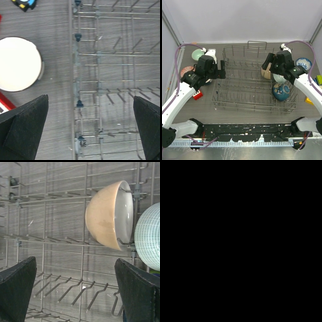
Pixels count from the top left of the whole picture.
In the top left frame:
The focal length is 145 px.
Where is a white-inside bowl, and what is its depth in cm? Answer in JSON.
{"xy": [13, 64], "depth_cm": 29.3}
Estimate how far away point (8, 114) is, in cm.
9.3
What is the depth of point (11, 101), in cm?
34.8
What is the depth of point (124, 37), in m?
0.386
